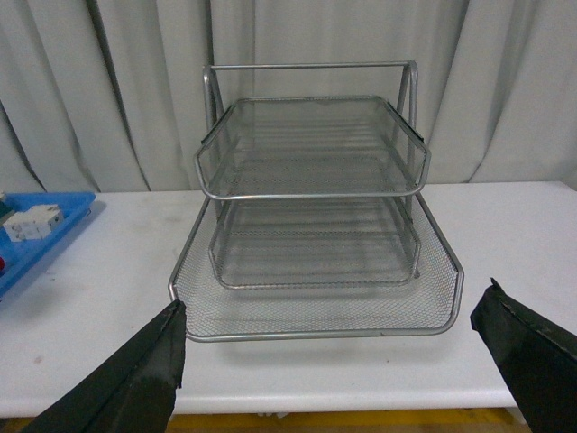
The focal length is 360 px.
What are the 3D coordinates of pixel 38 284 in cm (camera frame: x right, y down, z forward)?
(-37.5, 9.5, 53.2)

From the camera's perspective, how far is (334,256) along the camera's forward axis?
22.01 inches

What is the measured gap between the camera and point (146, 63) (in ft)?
2.015

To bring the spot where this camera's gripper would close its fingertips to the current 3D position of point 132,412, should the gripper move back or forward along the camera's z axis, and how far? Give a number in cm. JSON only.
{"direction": "back", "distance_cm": 2.9}

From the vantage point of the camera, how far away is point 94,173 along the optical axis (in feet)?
2.403

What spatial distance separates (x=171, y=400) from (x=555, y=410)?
3.42 inches

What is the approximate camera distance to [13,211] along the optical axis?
0.704 metres

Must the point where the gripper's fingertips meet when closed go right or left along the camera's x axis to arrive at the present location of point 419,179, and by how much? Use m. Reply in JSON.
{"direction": "right", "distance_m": 0.130}

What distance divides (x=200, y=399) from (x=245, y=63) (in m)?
0.525

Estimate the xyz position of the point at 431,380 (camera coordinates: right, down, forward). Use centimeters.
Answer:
(15.0, 16.8, 37.5)

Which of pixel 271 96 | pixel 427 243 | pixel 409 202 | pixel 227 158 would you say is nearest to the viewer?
pixel 427 243

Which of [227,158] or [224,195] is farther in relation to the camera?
[227,158]

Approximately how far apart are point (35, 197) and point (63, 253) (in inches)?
7.52

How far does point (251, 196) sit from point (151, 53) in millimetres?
387

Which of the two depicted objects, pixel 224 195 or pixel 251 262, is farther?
pixel 251 262

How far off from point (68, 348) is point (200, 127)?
416 mm

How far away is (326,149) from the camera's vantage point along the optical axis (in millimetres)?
697

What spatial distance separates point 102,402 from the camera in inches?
2.52

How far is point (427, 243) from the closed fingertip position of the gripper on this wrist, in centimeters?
30.6

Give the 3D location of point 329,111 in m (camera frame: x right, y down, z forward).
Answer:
(0.076, -0.205, 0.671)

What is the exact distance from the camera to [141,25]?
58.1 cm

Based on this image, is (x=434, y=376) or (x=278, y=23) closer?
(x=434, y=376)

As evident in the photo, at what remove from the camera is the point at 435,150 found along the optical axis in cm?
70.4

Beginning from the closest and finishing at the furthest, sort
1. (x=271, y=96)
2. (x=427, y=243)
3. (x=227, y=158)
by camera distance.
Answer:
(x=427, y=243)
(x=227, y=158)
(x=271, y=96)

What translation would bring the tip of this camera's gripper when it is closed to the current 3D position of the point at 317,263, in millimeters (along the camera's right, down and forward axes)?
(36, 43, 445)

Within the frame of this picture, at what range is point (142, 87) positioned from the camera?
2.080 ft

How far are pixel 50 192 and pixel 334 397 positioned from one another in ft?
2.364
